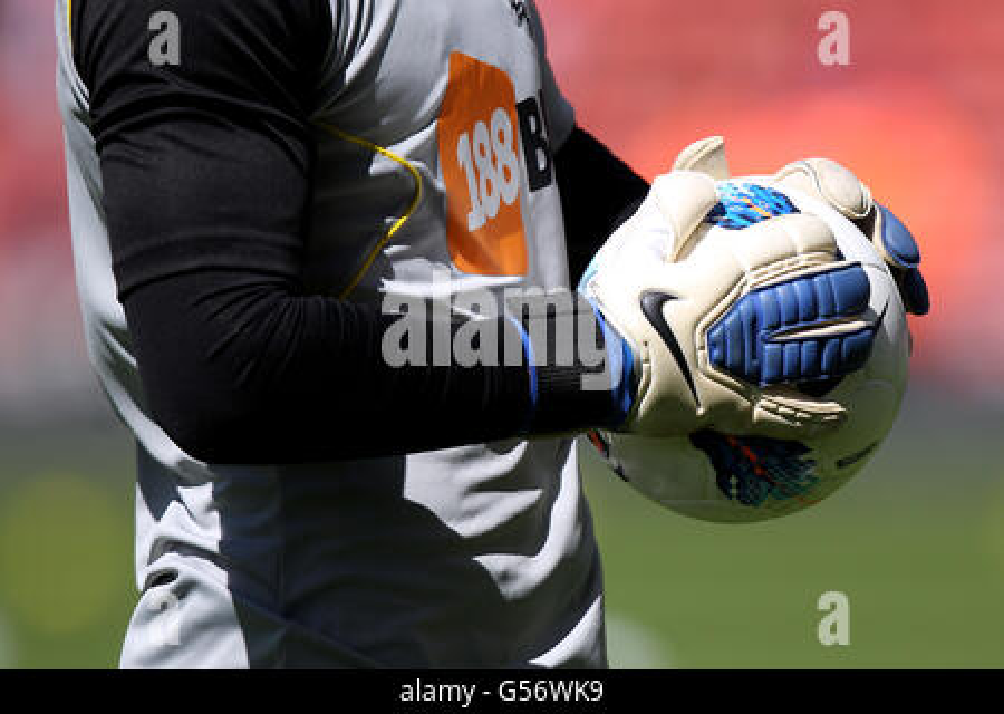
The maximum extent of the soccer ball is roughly 0.21m.
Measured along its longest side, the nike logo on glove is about 0.08m.
